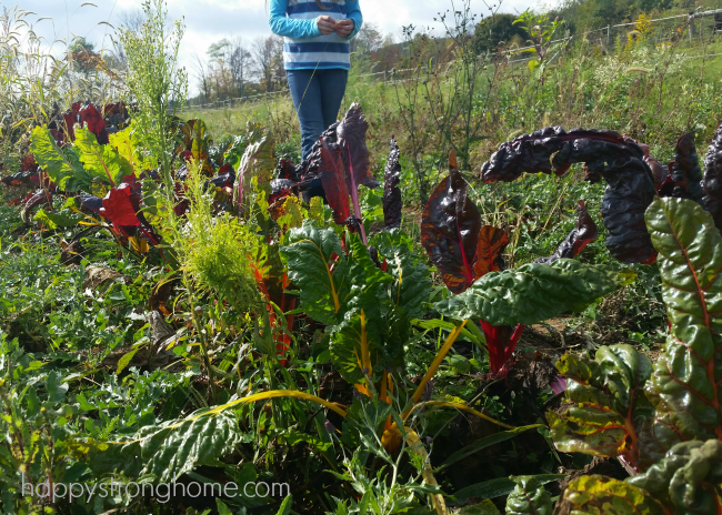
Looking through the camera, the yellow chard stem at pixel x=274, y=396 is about 849 millimetres away.
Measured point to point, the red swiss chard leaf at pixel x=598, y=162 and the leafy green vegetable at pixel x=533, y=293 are 285 millimetres apart.
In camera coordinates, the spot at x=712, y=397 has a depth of 664 millimetres.
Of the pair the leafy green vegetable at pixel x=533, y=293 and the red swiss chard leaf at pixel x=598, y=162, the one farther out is the red swiss chard leaf.
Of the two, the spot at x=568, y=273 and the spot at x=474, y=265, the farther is the spot at x=474, y=265.
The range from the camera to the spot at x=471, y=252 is 1024 millimetres.
